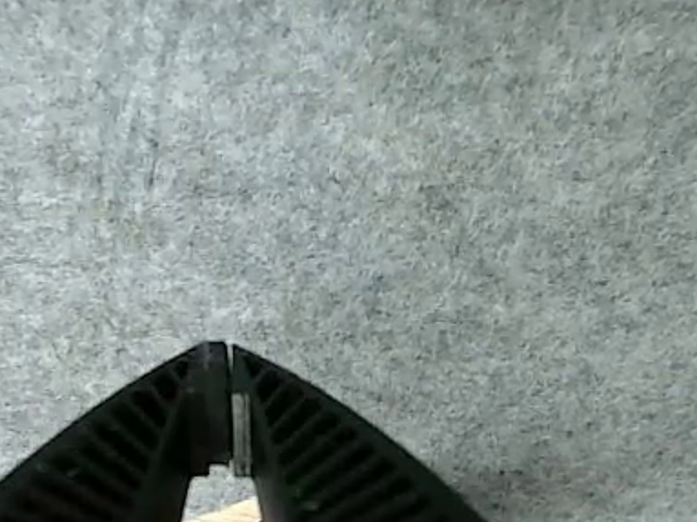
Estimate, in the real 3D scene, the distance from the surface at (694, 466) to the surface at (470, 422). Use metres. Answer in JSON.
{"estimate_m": 0.075}

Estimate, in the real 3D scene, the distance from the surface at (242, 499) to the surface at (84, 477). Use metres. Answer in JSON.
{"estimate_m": 0.164}

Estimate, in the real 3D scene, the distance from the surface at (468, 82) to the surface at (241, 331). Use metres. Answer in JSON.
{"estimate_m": 0.089}

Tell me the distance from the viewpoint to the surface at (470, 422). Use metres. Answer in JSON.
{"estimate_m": 0.252}

